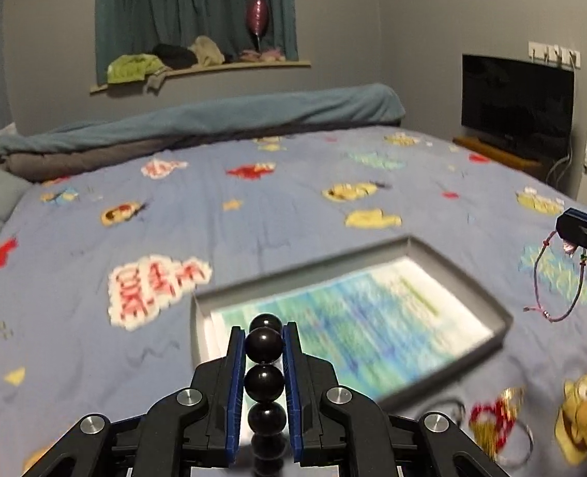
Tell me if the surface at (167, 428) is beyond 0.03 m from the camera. yes
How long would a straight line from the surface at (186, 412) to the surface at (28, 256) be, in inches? approx. 23.9 in
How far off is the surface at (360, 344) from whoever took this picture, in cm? approx. 30.0 cm
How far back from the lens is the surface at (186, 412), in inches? approx. 2.5 in
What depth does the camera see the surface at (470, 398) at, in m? approx. 0.225 m
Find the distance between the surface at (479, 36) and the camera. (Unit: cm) approx. 137.7 cm
